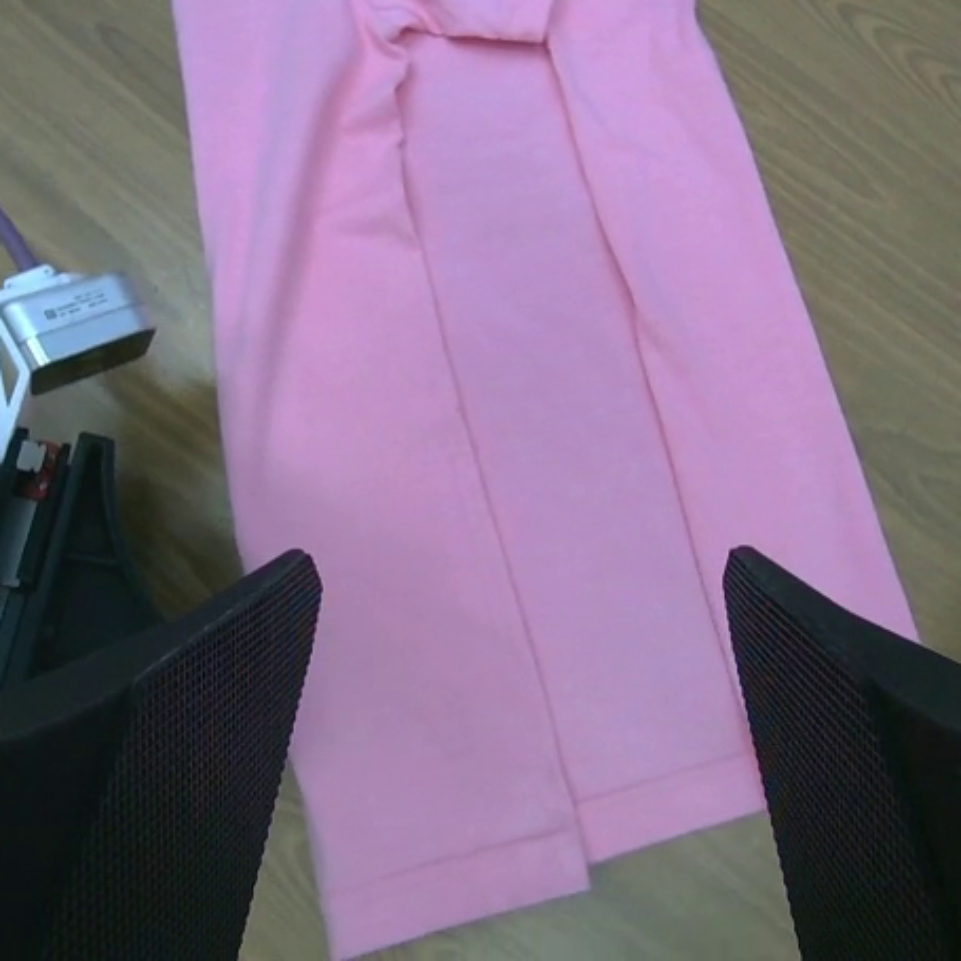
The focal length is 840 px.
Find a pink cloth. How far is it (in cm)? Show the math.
Pixel: (526, 379)
Edge pixels: (228, 459), (810, 323)
Span in the image = sqrt((810 - 228)^2 + (459 - 323)^2) = 598 px
True span ≈ 25.9 cm
Depth = focal length * true span / span in the image = 840 * 25.9 / 598 = 36.4 cm
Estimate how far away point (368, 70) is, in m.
0.374
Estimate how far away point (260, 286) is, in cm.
35.9
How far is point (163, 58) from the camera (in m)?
0.380
